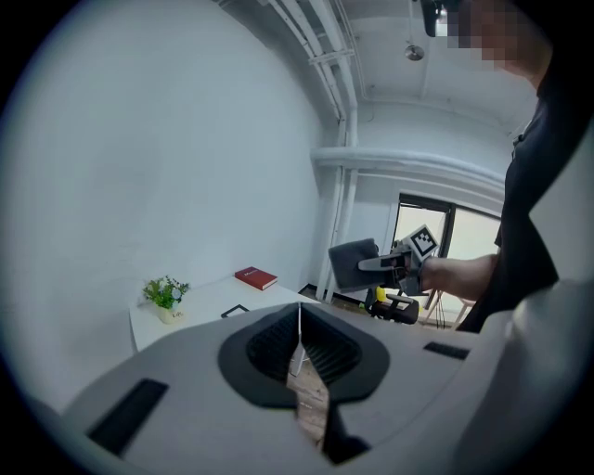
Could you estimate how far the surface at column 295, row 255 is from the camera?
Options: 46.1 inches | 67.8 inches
67.8 inches
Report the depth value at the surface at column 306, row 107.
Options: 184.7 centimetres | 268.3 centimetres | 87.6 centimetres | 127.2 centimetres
127.2 centimetres
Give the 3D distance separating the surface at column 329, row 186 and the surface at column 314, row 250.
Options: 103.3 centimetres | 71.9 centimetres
103.3 centimetres
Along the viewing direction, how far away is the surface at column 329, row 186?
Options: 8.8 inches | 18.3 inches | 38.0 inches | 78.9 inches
78.9 inches
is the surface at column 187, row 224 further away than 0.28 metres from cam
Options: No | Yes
Yes
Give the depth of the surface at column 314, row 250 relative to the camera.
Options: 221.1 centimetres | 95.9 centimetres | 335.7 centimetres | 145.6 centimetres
221.1 centimetres
